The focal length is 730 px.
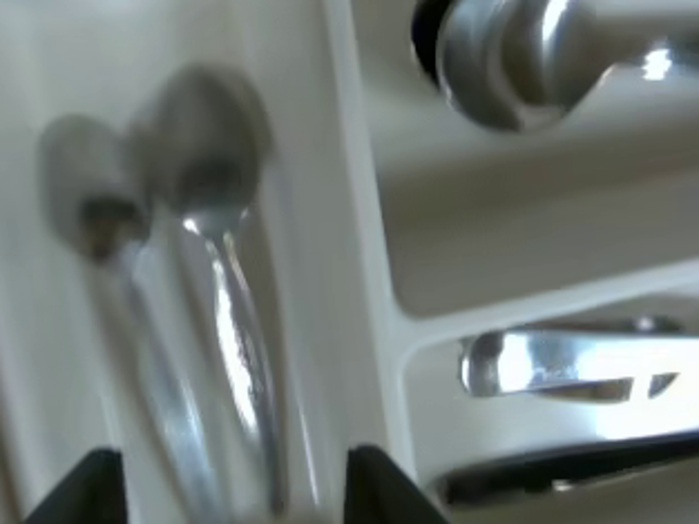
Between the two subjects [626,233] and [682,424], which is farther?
[682,424]

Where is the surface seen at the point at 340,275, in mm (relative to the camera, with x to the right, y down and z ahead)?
(-3, 3, 169)

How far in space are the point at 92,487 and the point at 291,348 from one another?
0.425 ft

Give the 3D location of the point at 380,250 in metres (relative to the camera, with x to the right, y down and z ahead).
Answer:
(0.006, -0.003, 0.165)

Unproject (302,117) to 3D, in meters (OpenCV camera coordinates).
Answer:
(-0.011, -0.034, 0.167)

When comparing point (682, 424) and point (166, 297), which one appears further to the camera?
point (682, 424)

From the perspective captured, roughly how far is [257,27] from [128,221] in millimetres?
61

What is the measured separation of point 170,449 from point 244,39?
117mm

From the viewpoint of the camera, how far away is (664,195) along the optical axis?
0.750 feet

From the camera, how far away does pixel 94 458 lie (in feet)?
0.283

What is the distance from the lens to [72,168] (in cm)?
18.3

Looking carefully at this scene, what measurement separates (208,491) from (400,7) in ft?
0.482

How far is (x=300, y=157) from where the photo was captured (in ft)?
0.565

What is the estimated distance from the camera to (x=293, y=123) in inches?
6.74

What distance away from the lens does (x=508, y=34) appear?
0.191 m

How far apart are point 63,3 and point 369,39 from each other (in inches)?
3.15

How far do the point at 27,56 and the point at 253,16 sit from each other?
5.9 cm

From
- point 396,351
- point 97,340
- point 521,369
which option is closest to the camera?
point 396,351

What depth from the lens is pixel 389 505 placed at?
0.077 m

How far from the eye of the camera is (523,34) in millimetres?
193

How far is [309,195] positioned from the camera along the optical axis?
0.173 metres

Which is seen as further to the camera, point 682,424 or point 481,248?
point 682,424

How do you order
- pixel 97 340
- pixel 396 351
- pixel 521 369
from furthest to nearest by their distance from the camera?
pixel 521 369
pixel 97 340
pixel 396 351
